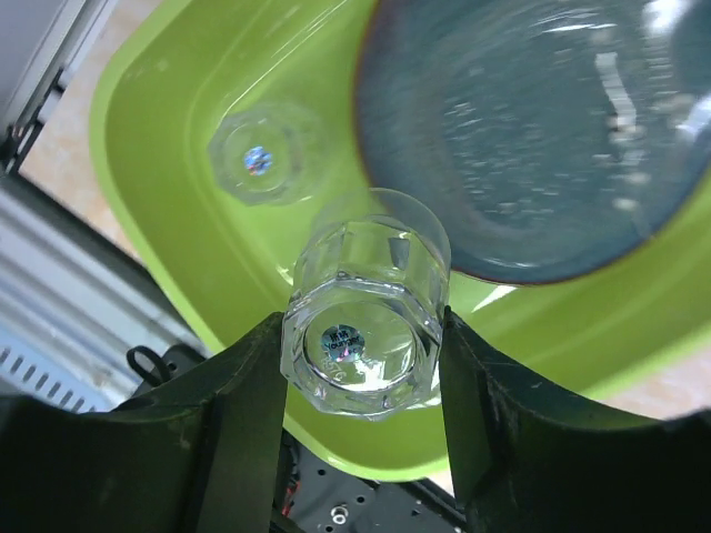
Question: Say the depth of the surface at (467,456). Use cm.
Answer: 10.4

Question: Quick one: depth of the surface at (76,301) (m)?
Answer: 0.313

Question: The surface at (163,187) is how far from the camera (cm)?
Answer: 24.1

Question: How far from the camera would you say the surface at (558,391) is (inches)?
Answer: 3.2

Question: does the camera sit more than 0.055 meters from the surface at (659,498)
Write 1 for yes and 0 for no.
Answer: 0

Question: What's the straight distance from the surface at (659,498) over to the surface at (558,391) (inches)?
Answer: 1.6

